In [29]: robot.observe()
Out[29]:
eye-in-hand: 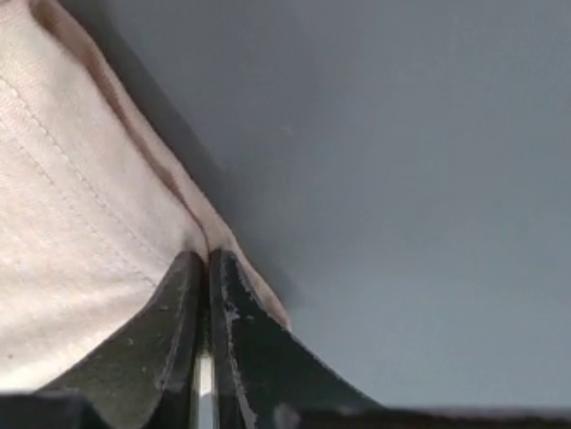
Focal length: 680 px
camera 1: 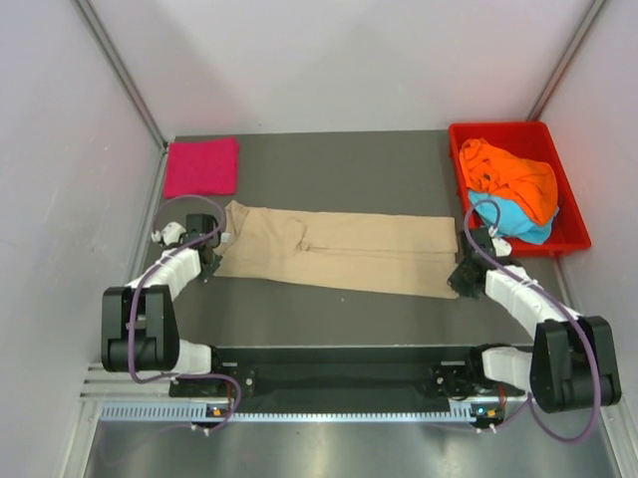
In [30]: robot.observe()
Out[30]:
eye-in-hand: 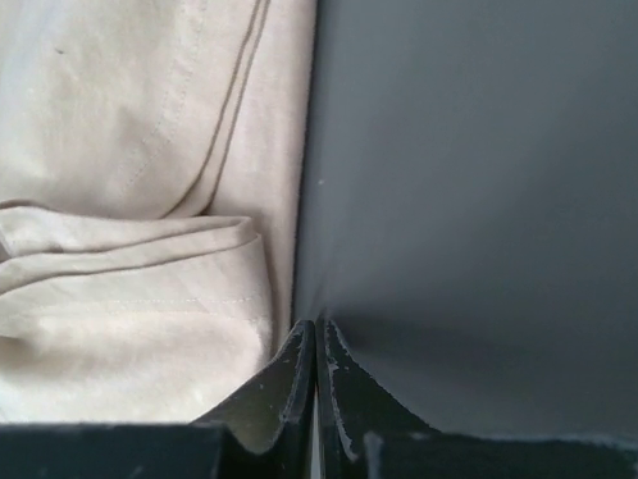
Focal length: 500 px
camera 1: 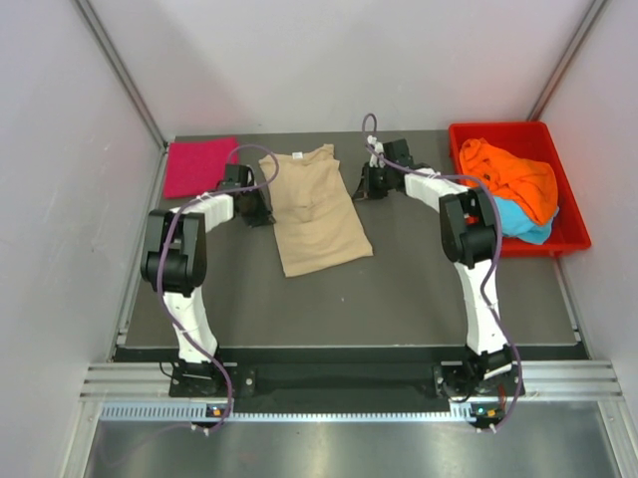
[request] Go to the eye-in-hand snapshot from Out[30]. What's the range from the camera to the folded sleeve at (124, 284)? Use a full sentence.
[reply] The distance between the lens and the folded sleeve at (124, 284) is 0.170 m.
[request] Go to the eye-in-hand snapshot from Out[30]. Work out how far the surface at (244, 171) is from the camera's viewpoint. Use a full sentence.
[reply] The distance from the camera to the surface at (244, 171) comes out to 0.151 m.
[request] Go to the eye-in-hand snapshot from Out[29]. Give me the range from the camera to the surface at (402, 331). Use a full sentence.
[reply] The z-distance from the camera to the surface at (402, 331) is 0.161 m.
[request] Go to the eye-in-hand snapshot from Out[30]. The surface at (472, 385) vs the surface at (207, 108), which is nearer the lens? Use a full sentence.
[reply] In the depth comparison of the surface at (472, 385) and the surface at (207, 108), the closer one is the surface at (472, 385).
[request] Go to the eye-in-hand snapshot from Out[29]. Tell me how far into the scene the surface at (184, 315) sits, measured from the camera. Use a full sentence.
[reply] The distance from the camera to the surface at (184, 315) comes out to 0.104 m.
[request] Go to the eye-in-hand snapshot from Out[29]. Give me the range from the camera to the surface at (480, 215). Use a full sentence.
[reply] The distance from the camera to the surface at (480, 215) comes out to 0.146 m.
